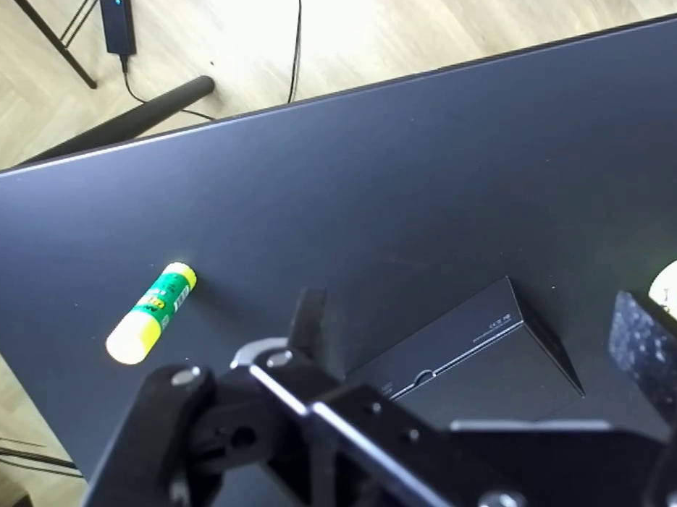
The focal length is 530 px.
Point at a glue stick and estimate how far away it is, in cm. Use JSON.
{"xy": [131, 339], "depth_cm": 40.7}
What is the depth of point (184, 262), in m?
0.505
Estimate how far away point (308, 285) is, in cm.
51.1
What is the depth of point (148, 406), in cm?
9.9
